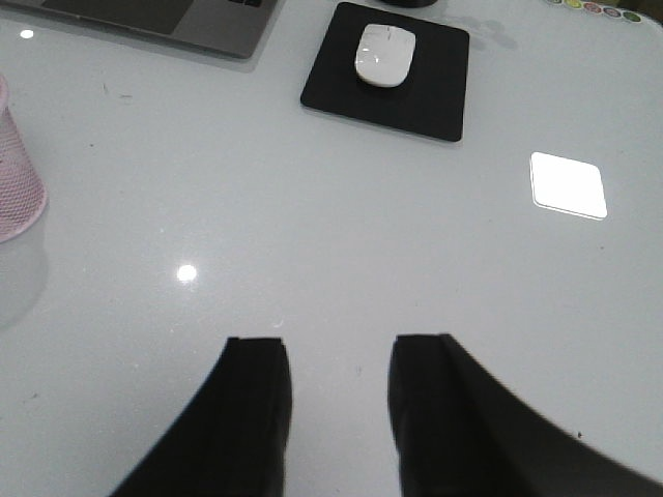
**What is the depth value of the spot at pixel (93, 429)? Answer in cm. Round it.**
30 centimeters

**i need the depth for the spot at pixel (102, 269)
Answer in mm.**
365 millimeters

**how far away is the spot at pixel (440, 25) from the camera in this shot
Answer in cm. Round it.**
62 centimeters

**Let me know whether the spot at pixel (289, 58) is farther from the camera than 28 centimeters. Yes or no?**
yes

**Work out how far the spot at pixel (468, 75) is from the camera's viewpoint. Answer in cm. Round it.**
57 centimeters

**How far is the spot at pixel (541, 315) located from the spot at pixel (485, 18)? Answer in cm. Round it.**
43 centimeters

